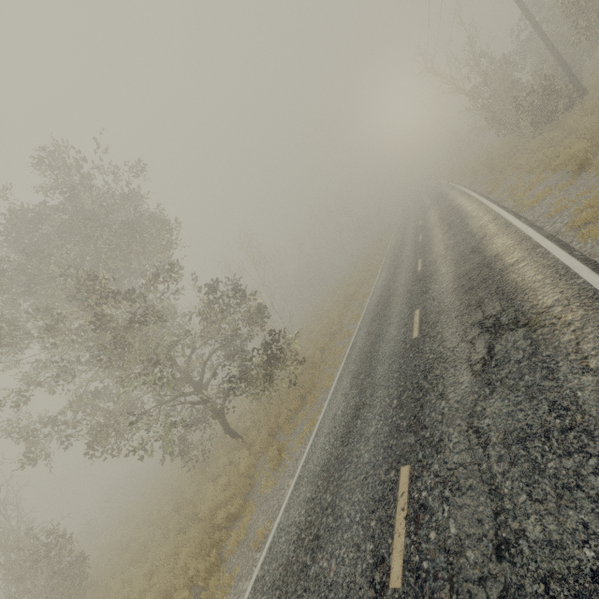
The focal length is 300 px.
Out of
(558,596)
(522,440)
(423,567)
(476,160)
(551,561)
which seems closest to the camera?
(558,596)

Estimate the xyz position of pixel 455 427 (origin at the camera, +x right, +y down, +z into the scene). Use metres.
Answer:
(2.45, 2.01, 4.71)

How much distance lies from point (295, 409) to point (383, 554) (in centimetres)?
814

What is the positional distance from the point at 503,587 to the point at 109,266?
1355 cm

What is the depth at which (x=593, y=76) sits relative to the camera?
16.6 metres

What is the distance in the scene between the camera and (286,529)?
6.12 meters

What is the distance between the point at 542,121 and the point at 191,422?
24.6 metres

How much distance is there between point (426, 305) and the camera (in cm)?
948

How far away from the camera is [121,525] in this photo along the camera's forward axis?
69.4 feet

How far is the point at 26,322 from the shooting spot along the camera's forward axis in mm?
10703

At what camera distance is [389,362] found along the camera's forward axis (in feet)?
27.2

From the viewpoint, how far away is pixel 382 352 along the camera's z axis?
9.28 meters

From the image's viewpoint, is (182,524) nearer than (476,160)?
Yes

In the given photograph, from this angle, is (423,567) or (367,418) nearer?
(423,567)

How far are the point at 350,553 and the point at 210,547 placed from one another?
560 centimetres

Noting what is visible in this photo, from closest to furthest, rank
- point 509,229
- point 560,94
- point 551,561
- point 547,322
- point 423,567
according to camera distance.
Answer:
point 551,561 → point 423,567 → point 547,322 → point 509,229 → point 560,94

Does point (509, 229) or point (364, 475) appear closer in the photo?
point (364, 475)

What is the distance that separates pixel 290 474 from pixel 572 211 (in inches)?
403

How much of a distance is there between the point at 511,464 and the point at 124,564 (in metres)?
17.2

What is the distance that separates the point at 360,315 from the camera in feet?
50.9

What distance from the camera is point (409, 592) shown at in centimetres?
334

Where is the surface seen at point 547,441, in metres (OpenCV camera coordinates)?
(2.92, 1.67, 3.52)
